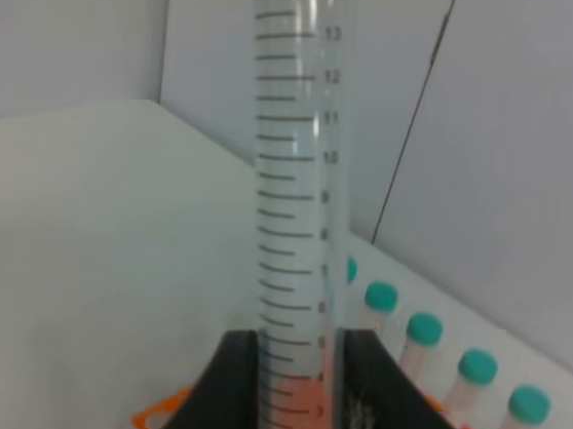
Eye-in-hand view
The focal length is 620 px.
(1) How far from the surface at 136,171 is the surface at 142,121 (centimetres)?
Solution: 12.9
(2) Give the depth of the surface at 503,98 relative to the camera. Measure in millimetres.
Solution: 522
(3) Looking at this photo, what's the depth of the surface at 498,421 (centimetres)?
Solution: 11.6
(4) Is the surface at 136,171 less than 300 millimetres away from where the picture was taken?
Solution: no
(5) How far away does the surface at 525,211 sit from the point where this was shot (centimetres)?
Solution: 54.0
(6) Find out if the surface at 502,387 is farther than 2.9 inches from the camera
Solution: yes
